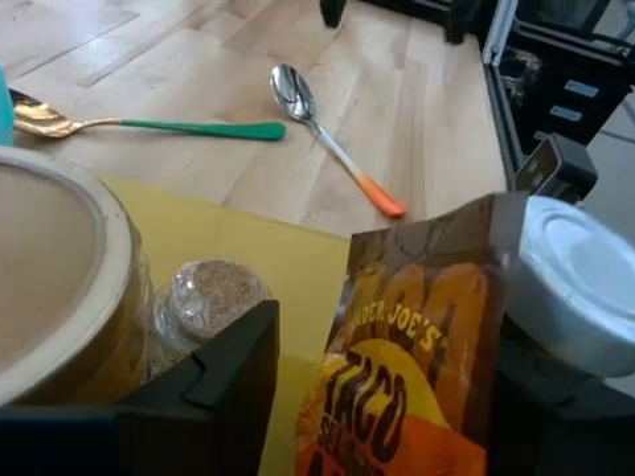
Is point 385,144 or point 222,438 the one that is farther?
point 385,144

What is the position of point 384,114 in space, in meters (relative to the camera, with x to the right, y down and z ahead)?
(0.058, -0.108, 0.376)

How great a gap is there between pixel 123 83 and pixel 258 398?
12.17 inches

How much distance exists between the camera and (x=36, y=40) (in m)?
0.336

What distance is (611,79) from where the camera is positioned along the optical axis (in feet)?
2.008

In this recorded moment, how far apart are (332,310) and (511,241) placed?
15.1 cm

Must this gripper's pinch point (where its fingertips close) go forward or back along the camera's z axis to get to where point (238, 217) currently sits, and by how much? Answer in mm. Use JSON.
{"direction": "forward", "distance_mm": 133}

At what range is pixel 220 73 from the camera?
14.37 inches

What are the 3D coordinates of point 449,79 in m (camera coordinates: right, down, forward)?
(0.144, -0.173, 0.469)

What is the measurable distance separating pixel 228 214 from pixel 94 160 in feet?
0.289

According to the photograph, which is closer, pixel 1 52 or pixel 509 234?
pixel 509 234

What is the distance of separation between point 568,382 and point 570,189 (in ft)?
0.776

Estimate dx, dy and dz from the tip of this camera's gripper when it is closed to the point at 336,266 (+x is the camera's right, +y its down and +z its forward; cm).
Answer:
(0.1, -0.5, 12.3)

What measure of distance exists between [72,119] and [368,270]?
25.5cm

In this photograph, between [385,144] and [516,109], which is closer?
[385,144]

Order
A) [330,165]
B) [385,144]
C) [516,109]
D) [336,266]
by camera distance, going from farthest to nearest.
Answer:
[516,109]
[385,144]
[330,165]
[336,266]

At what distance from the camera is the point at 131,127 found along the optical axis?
0.282m

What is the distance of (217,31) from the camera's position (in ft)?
1.401

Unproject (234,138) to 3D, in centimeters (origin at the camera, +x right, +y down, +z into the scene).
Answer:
(-5.8, -7.0, 29.9)

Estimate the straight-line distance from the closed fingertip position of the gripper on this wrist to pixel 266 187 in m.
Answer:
0.172

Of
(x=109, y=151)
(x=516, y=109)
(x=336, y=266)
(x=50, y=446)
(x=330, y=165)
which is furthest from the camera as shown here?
(x=516, y=109)

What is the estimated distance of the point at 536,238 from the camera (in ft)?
0.326

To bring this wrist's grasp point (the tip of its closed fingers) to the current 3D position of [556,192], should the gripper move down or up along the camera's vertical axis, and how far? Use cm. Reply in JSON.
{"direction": "up", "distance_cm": 4.8}

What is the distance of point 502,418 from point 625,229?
7.646ft

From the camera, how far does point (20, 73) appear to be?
0.298 m

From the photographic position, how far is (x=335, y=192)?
0.918 ft

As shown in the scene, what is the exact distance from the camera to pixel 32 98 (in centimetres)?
25.6
